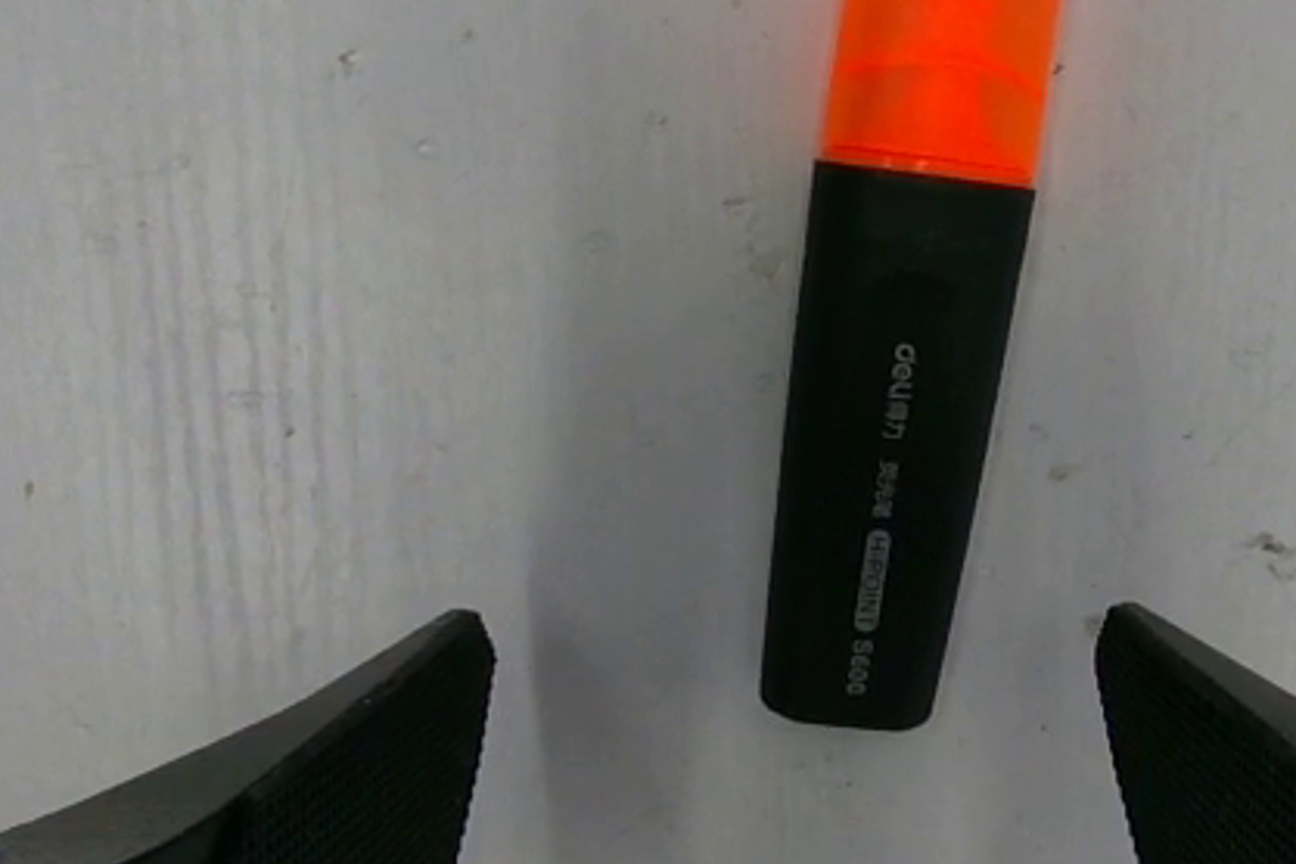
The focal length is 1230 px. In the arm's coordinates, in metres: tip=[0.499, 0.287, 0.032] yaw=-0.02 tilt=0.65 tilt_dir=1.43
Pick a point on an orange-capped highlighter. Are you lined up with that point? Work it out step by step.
Orange-capped highlighter: pixel (921, 203)
Going straight down, the gripper lands at: (787, 580)
Gap right in the image ≈ 0.016 m
Gap up in the image ≈ 0.047 m
Image right, in the arm's axes = (cos(yaw), sin(yaw)) = (cos(-0.02), sin(-0.02)) = (1.000, -0.020)
Image up, in the arm's axes = (-sin(yaw), cos(yaw)) = (0.020, 1.000)
Move = gap right · image right + gap up · image up = 0.016 · (1.000, -0.020) + 0.047 · (0.020, 1.000) = (0.017, 0.047) m
Goal = tip + move = (0.499, 0.287) + (0.017, 0.047) = (0.516, 0.334) m
Length of the move = √(0.017² + 0.047²) = 0.050 m
Lined up (within 0.02 m)? 0.050 ≥ 0.02, so no
